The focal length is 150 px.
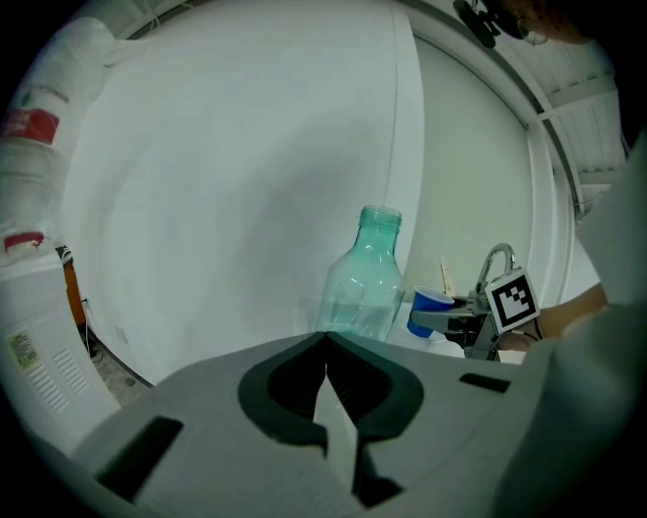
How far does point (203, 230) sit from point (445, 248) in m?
0.81

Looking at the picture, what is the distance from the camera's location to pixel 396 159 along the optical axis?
314 mm

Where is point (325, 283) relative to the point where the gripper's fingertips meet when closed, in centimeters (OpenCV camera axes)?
(-0.5, 0.6, 23.9)

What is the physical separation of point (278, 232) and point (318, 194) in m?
0.12

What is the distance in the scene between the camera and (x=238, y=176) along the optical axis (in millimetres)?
300

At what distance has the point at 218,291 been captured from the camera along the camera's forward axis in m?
0.34

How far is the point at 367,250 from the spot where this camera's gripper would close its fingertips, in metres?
0.13

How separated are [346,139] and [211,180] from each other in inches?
13.17

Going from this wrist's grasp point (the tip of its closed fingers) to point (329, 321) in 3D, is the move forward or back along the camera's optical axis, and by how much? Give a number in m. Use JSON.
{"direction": "forward", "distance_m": 0.111}

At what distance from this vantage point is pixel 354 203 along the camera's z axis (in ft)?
1.07

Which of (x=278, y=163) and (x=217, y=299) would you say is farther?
(x=217, y=299)

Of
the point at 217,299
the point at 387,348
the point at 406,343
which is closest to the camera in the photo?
the point at 387,348

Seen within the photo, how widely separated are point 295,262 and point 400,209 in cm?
27.7

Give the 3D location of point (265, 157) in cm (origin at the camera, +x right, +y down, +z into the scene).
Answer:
(-13.3, -22.9, 29.7)

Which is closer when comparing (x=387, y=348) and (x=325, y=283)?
(x=387, y=348)

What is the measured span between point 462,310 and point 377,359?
0.20 meters

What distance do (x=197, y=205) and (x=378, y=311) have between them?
17.92 inches

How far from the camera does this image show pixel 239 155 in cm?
29.1

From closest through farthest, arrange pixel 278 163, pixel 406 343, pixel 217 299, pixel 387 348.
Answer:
pixel 387 348
pixel 406 343
pixel 278 163
pixel 217 299

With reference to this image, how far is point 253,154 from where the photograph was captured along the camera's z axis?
294 millimetres

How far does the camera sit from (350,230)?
1.095 ft

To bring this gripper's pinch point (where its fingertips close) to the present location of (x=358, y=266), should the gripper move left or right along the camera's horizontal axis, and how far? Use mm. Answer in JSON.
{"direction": "right", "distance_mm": 41}

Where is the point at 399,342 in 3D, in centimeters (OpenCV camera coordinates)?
(15.6, 17.4, 27.1)

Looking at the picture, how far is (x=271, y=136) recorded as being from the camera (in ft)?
0.95

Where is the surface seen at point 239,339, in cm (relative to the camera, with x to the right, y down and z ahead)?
(-23.2, 22.3, 35.7)

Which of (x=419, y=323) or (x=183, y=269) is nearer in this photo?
(x=419, y=323)

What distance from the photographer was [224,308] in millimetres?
343
